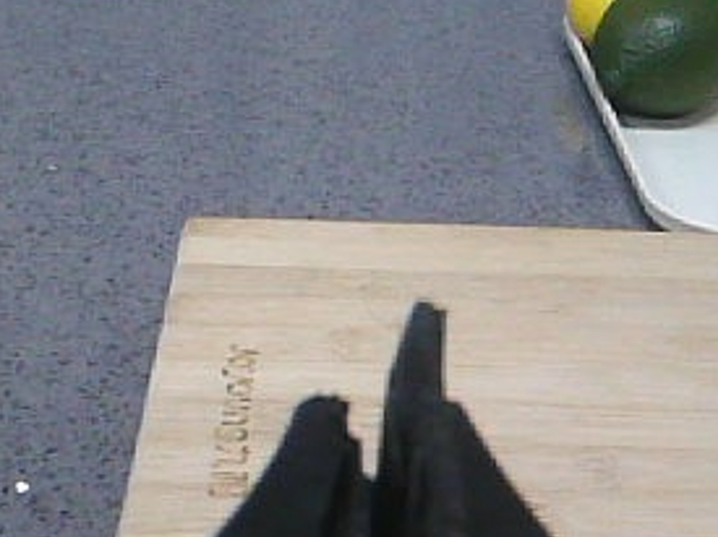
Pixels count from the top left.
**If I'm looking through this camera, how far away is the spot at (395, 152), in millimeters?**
about 571 mm

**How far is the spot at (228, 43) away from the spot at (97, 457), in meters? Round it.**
about 0.35 m

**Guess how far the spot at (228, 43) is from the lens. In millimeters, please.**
about 679 mm

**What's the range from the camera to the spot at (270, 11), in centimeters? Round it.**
about 72 cm

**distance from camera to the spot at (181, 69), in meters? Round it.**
about 0.64 m

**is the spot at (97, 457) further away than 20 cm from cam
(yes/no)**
yes

